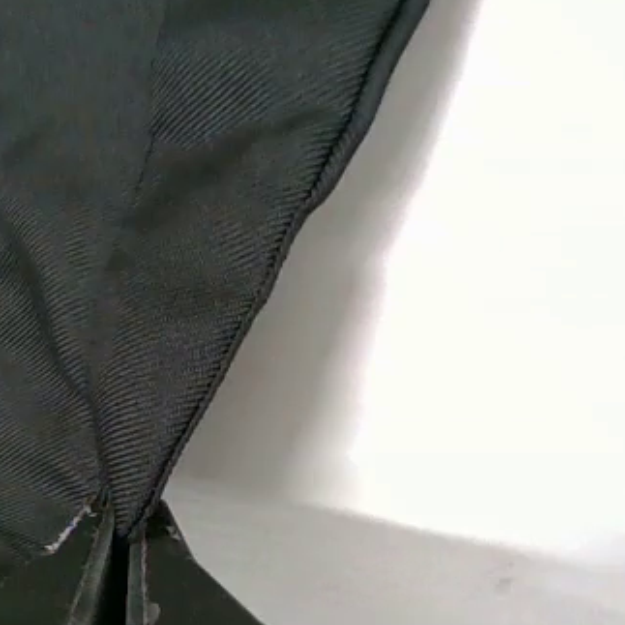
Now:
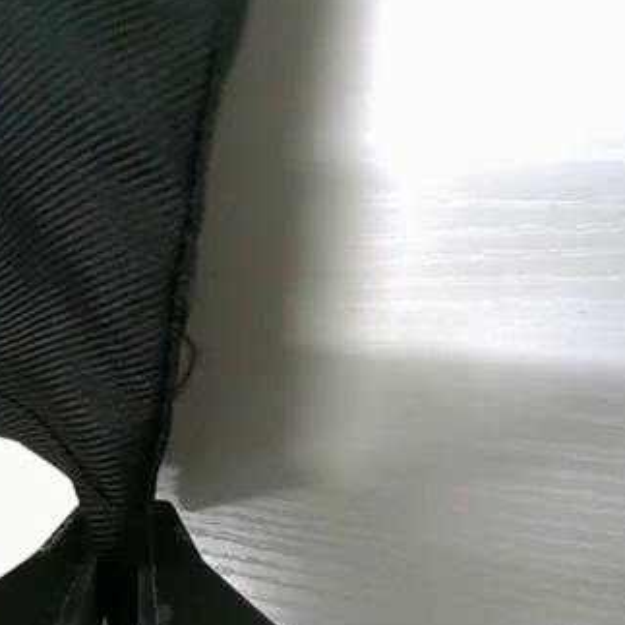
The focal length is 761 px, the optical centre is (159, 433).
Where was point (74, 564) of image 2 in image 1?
on the gripper
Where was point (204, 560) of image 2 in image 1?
on the gripper
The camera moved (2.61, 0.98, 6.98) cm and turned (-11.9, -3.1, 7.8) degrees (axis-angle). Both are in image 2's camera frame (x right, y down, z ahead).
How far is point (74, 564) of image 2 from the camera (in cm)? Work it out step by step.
Same point in image 1: it moves with the camera, so can't triangulate
Depth by eye ≈ 11.3 cm
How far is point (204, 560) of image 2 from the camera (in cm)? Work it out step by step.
Same point in image 1: it moves with the camera, so can't triangulate
Depth by eye ≈ 10.7 cm
